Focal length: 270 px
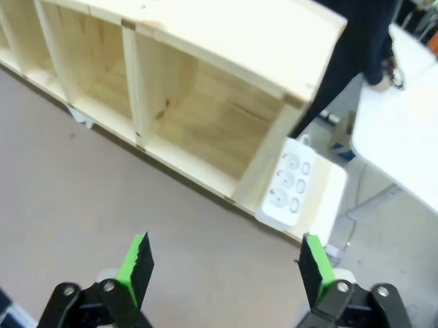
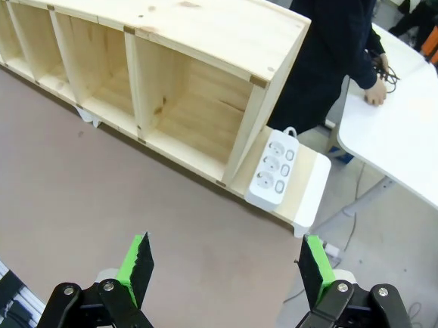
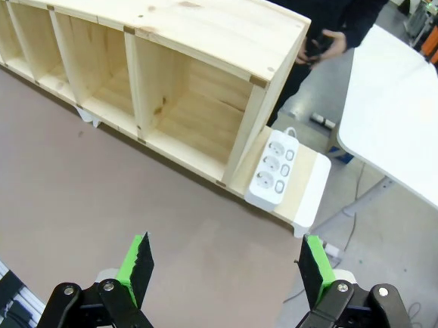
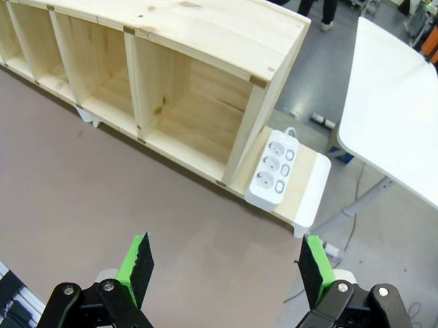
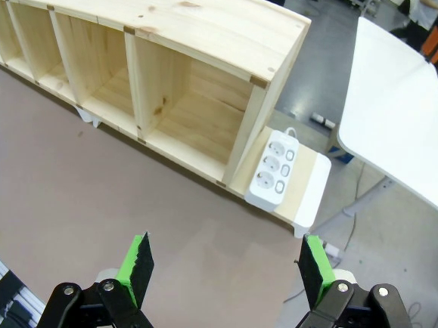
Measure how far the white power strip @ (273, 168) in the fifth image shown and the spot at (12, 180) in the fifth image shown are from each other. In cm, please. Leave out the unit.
60.5
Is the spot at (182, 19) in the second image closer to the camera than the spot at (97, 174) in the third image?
Yes.
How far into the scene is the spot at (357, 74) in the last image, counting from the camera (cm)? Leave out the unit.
98.9
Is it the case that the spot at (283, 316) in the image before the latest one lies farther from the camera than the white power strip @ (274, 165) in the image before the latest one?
Yes.
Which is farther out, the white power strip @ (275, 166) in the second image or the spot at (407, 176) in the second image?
spot at (407, 176) in the second image
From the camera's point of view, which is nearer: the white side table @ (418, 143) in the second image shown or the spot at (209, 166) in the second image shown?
spot at (209, 166) in the second image shown
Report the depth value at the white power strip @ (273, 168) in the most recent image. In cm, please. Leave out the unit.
54.7
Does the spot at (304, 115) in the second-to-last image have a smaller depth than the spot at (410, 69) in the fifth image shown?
No.
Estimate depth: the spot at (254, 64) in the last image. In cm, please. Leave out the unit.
31.3
